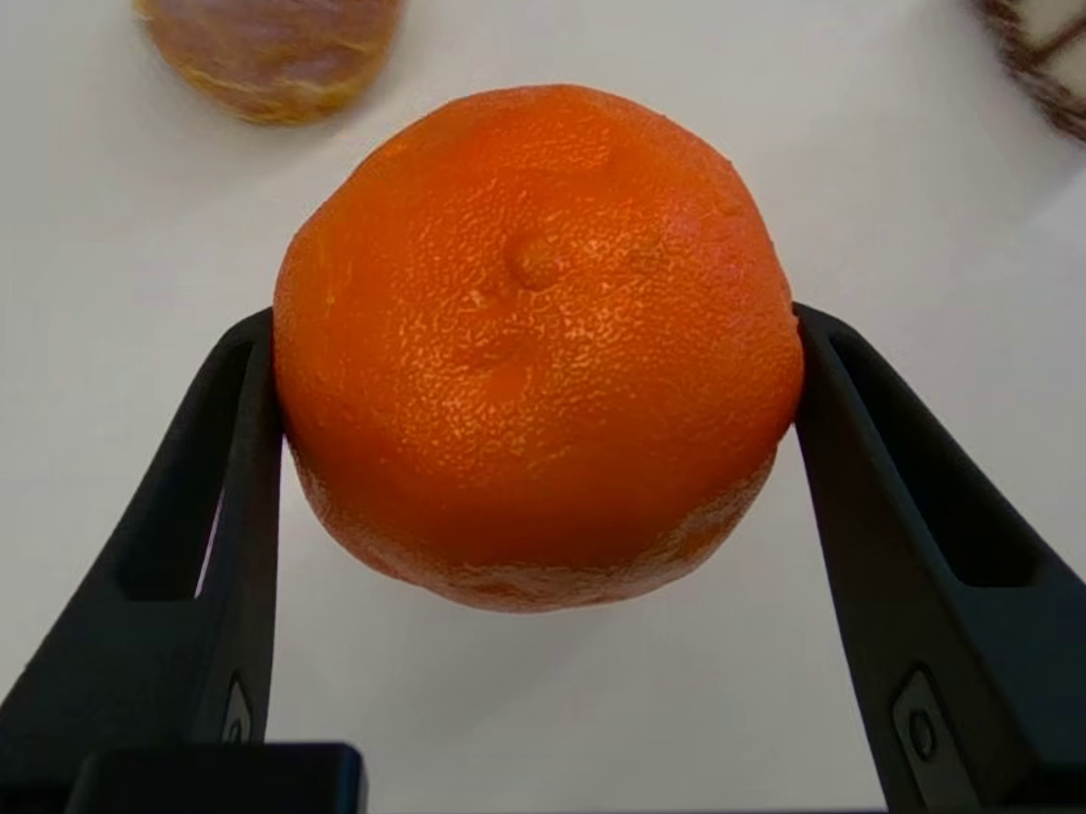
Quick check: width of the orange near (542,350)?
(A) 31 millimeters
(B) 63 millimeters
B
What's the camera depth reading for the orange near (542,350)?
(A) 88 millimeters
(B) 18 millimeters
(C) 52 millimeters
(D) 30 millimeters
A
